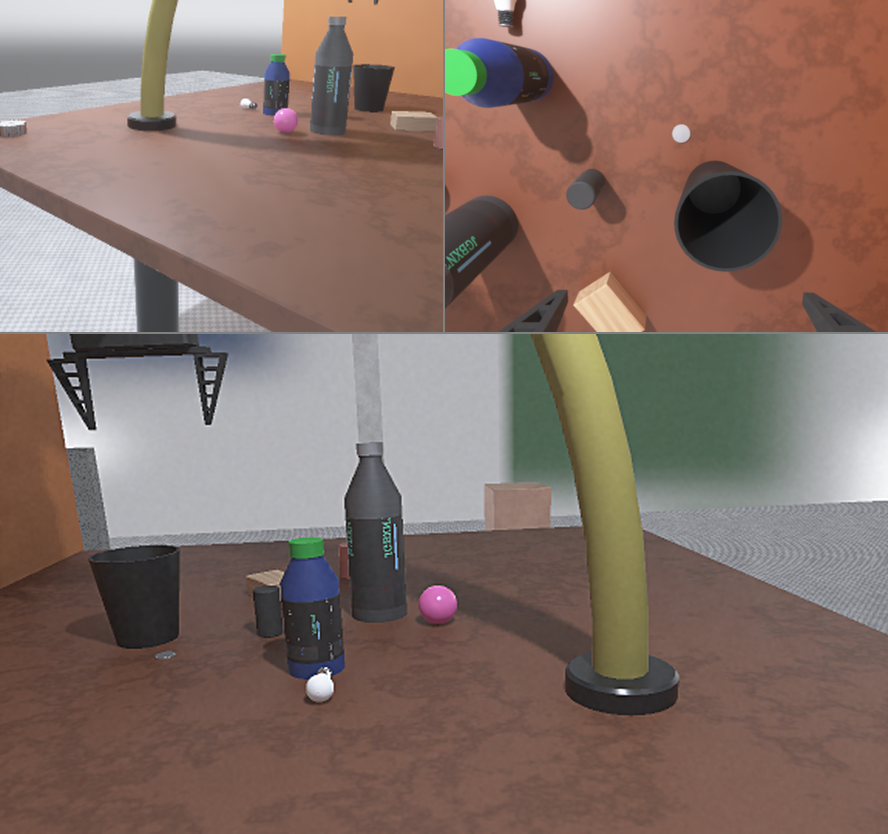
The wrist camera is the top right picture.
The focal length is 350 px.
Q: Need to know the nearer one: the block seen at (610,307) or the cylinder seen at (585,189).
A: The cylinder
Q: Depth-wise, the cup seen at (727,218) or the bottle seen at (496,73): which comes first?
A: The bottle
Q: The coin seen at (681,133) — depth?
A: 35.7 cm
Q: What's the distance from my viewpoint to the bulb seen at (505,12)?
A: 31.9 cm
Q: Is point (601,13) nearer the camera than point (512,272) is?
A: Yes
